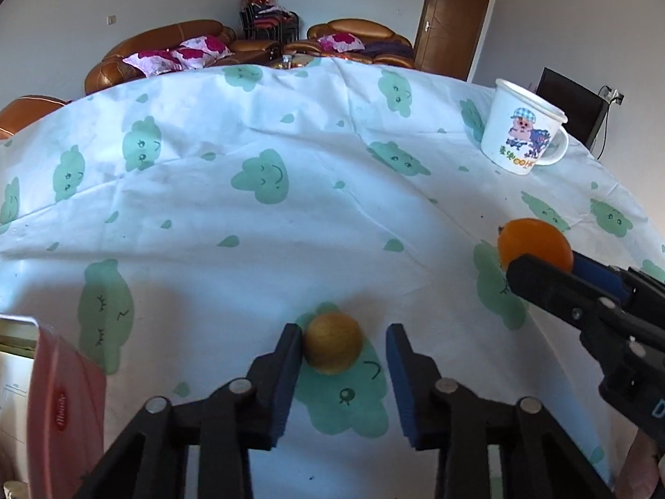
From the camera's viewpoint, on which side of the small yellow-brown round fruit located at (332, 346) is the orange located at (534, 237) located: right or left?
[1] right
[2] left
[1] right

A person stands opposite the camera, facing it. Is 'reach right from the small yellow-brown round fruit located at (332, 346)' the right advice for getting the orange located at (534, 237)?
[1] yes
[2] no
[2] no

